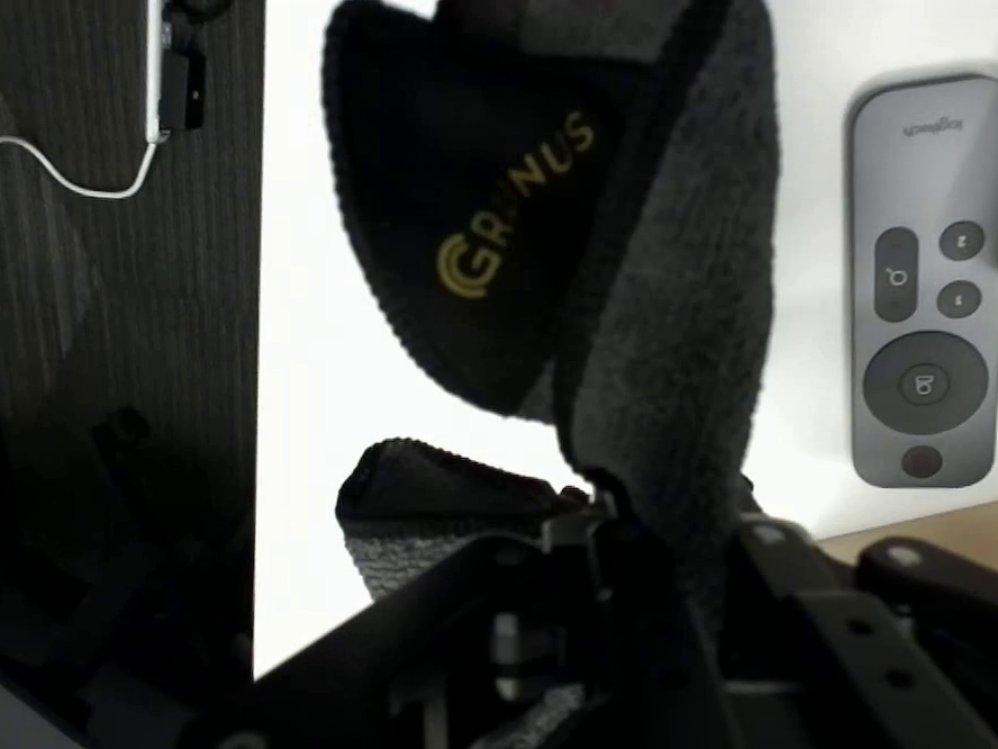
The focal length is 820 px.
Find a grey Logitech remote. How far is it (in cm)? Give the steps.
Pixel: (932, 282)
Edge pixels: (915, 488), (933, 78)
Apparent span = √((933 − 915)² + (488 − 78)²) = 410 px
Real span ≈ 14.3 cm
Depth = focal length × real span / apparent span = 820 × 14.3 / 410 = 28.6 cm
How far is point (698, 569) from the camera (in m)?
0.13
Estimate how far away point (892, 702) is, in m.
0.08
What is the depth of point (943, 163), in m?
0.26
